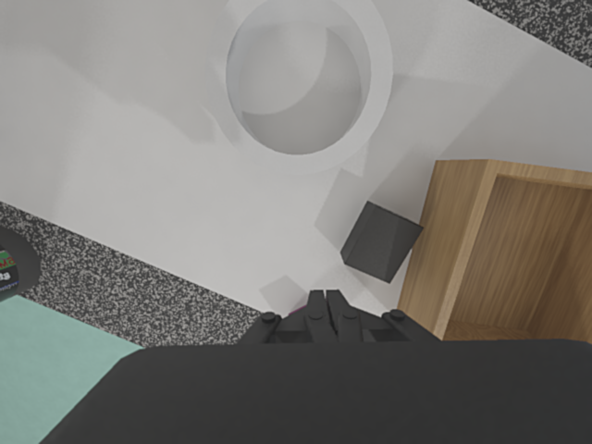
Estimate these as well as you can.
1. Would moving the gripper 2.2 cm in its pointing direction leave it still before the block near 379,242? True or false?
true
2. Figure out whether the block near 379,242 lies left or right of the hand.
right
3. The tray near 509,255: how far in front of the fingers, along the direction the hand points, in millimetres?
65 mm
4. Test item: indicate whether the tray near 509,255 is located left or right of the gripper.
right
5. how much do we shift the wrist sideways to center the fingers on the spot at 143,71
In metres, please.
left 0.108 m
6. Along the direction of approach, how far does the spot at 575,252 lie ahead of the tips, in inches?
2.2 in
